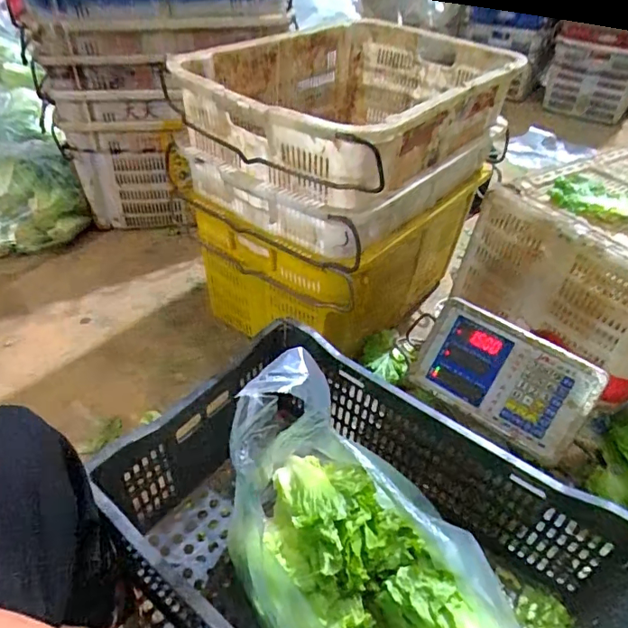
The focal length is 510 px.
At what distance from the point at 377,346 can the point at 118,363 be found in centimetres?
62.2

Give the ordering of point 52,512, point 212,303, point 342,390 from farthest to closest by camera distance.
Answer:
point 212,303 → point 342,390 → point 52,512

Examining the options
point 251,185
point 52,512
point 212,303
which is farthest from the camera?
point 212,303

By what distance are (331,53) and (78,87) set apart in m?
0.630

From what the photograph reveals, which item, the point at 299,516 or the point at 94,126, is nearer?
the point at 299,516

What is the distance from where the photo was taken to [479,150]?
3.745ft

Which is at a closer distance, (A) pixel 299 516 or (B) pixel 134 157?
(A) pixel 299 516

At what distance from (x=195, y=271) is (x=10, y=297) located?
1.619ft

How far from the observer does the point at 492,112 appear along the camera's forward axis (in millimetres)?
1098

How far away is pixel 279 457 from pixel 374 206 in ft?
1.405

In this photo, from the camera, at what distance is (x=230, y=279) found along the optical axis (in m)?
1.121

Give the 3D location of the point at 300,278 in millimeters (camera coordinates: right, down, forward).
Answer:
(-26, -70, 996)

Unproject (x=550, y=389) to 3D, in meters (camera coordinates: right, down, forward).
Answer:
(0.326, 0.104, 0.699)

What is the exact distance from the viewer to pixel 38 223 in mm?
1394

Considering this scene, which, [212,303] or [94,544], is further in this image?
[212,303]

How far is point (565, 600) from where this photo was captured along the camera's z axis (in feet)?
2.334

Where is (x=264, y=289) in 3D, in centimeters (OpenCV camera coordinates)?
(-10.4, -5.3, 107.7)

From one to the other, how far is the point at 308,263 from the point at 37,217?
88.7cm

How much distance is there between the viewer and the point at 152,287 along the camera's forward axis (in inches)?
54.38

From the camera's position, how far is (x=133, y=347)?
1.222 metres

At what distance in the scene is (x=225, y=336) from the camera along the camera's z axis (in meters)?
1.268

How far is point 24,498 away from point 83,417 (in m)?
0.568

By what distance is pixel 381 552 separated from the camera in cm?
67.5
